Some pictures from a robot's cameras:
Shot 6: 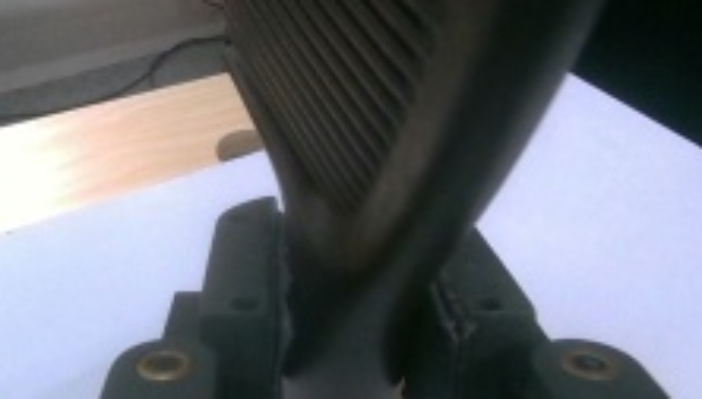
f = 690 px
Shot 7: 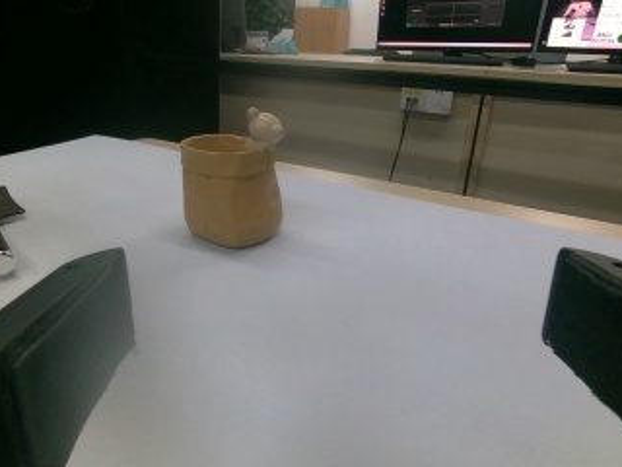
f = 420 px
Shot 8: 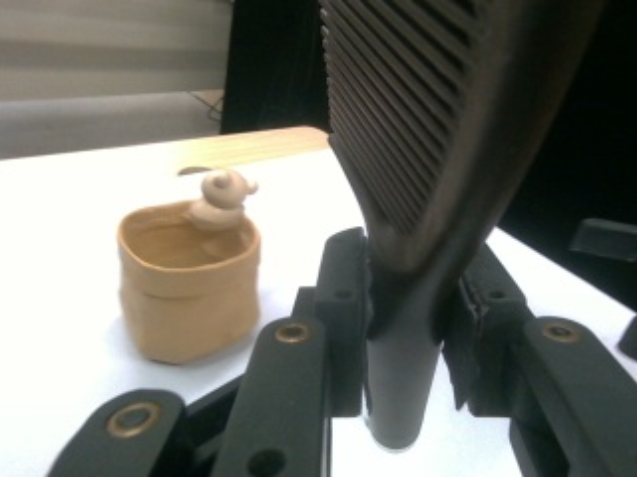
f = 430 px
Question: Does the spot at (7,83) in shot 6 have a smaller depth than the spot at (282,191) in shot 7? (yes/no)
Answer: No.

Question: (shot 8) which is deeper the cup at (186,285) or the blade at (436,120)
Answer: The cup.

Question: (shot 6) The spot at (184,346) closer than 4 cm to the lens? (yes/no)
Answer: No.

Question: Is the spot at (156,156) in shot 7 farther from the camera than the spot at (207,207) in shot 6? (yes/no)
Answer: Yes.

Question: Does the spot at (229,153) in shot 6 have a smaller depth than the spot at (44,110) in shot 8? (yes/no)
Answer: Yes.

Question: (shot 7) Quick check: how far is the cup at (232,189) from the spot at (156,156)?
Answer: About 31.2 cm.

